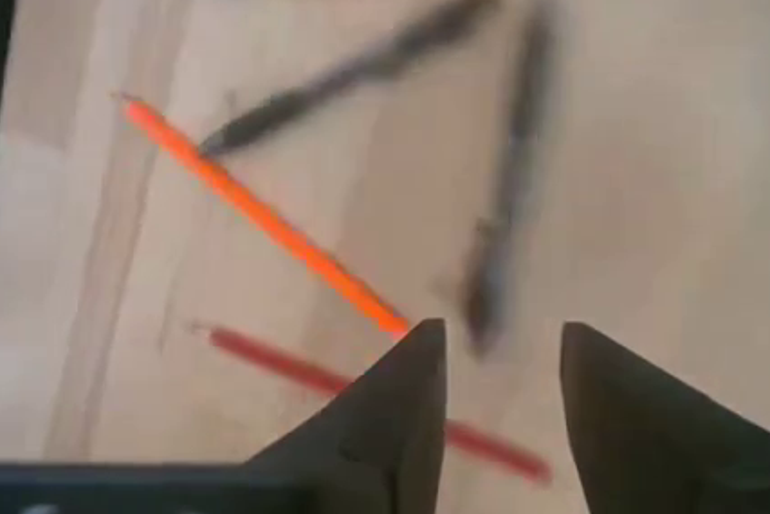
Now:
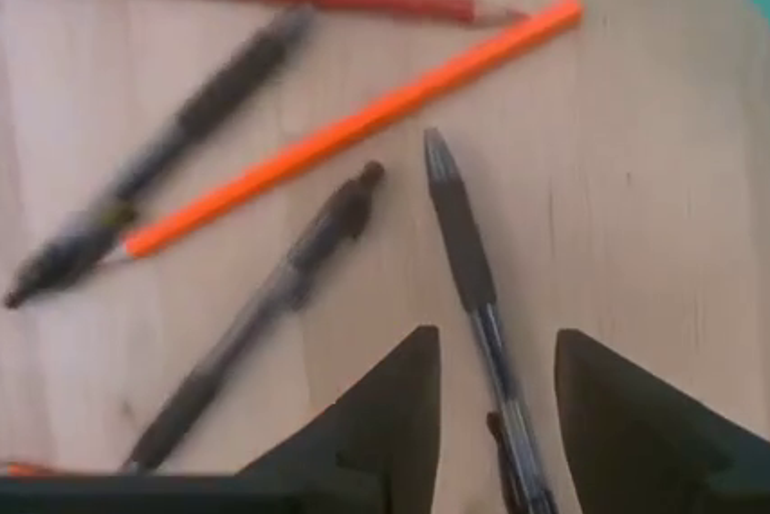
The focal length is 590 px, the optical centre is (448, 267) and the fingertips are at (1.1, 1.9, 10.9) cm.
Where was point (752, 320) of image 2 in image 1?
[705, 253]
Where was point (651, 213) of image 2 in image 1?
[678, 131]
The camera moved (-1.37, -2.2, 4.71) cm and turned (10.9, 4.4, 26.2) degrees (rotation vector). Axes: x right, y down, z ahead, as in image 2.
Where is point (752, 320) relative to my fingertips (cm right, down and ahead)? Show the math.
Match in image 1: (705, 253)
Lens distortion: small
Corrected for the turn = (705, 253) rotated by (-10.9, -4.4, -26.2) degrees = (647, 262)
Parallax in x = 647 - 752 = -105 px
Pixels from centre = 647 - 448 = 199 px
Depth = (focal length * move right - pixels from centre * move ahead) / parallax = (590 * (-1.37) - 199 * 4.71) / (-105) = (-808.3 - 937.29) / (-105) = -1745.59 / (-105) = 16.6 cm
Right of the camera = (x - centre x) * depth / focal length = (752 - 448) * 16.6 / 590 = 8.6 cm
Down from the camera = (y - centre y) * depth / focal length = (320 - 267) * 16.6 / 590 = 1.5 cm
From the fingertips = (right, down, depth) - fingertips = (8.6, 1.5, 16.6) - (1.1, 1.9, 10.9) = (7.5, -0.4, 5.7) cm
Between the fingers? no
